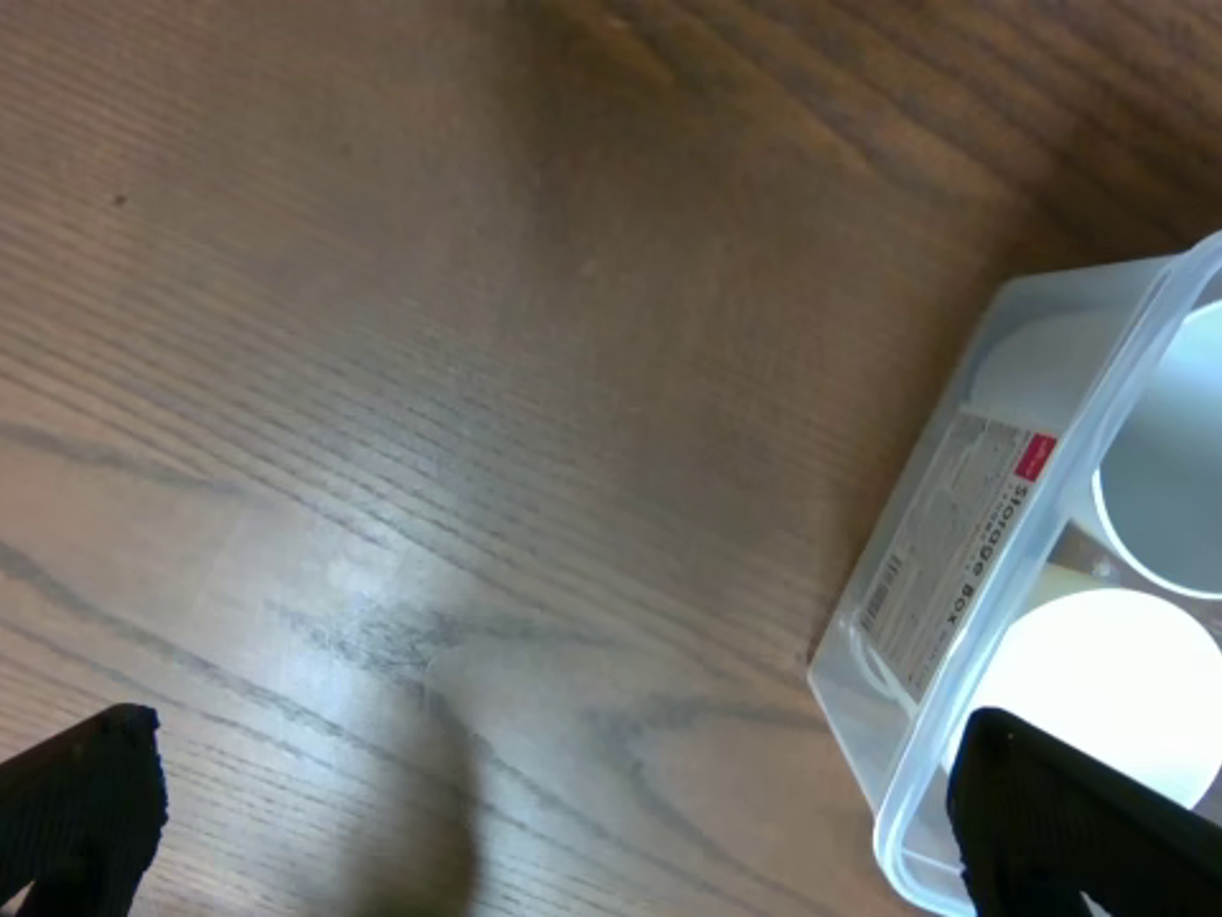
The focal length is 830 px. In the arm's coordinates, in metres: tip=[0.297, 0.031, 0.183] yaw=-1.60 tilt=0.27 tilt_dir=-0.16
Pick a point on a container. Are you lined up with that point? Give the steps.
Container: at (973, 531)
Where the gripper would land: (523, 451)
Error right in the image ≈ 0.120 m
Error up in the image ≈ -0.007 m
Image right, in the arm's axes = (cos(yaw), sin(yaw)) = (cos(-1.60), sin(-1.60)) = (-0.029, -1.000)
Image up, in the arm's axes = (-sin(yaw), cos(yaw)) = (1.000, -0.029)
Move = error right × image right + error up × image up = 0.120 × (-0.029, -1.000) + (-0.007) × (1.000, -0.029) = (-0.010, -0.120) m
Goal = tip + move = (0.297, 0.031) + (-0.010, -0.120) = (0.287, -0.089) m
Distance to move = √((-0.010)² + (-0.120)²) = 0.120 m
Lined up (within 0.02 m)? 0.120 ≥ 0.02, so no
